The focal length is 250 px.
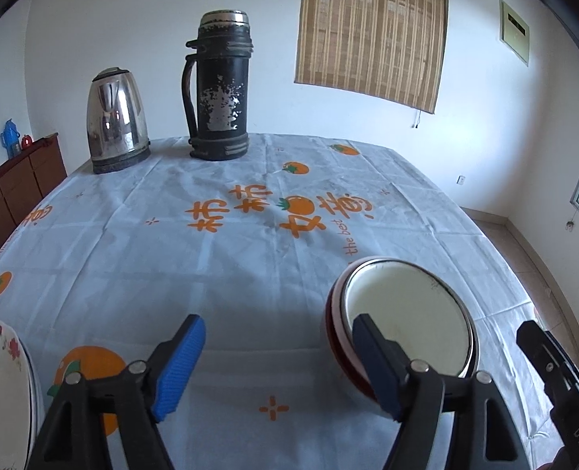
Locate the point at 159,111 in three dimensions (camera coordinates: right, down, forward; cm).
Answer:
(-95.8, -95.7, 147.5)

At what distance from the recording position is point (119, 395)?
0.159 feet

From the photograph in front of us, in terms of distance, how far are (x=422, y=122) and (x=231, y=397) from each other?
7.236ft

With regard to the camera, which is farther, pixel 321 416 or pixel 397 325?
pixel 397 325

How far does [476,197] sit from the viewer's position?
212.3cm

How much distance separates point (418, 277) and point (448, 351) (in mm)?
67

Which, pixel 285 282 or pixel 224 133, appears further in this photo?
pixel 224 133

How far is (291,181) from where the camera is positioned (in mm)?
426

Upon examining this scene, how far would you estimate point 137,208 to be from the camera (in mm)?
322

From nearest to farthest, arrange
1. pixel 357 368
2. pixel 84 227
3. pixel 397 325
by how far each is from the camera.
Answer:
pixel 357 368 → pixel 397 325 → pixel 84 227

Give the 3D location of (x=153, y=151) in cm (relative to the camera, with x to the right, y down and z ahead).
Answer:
(-34.9, -22.6, 53.7)

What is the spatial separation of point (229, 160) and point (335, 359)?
457mm

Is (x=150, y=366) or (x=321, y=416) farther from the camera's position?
(x=321, y=416)

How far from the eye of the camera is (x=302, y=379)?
0.16 meters

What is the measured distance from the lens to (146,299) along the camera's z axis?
0.20 meters

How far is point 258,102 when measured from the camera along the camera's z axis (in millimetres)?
1555

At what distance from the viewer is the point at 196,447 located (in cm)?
10.9

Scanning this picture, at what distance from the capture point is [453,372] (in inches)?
4.43

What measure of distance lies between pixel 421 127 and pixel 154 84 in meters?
2.13

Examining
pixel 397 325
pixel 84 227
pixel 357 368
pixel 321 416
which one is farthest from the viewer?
pixel 84 227

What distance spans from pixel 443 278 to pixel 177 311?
0.31 meters

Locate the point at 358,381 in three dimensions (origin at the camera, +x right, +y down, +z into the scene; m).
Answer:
(0.037, 0.076, 0.107)

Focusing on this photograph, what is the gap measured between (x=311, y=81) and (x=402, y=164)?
1.28 metres
